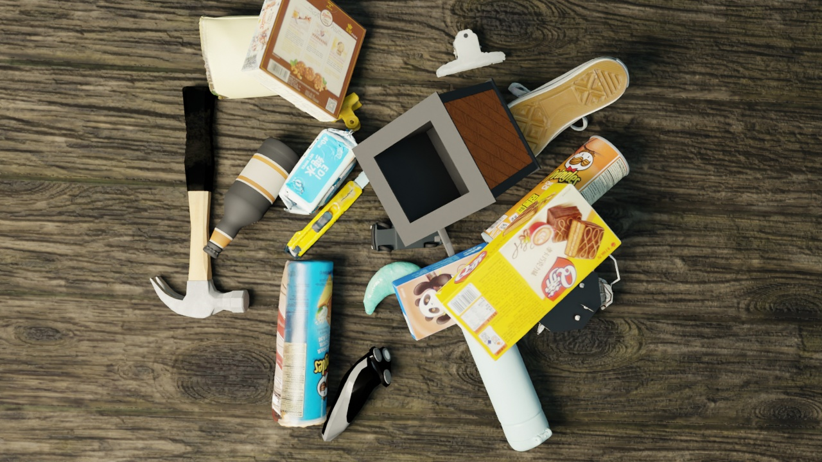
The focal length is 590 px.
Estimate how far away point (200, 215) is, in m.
0.827
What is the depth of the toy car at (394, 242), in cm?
85.9
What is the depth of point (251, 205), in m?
0.787
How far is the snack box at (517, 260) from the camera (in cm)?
78.2
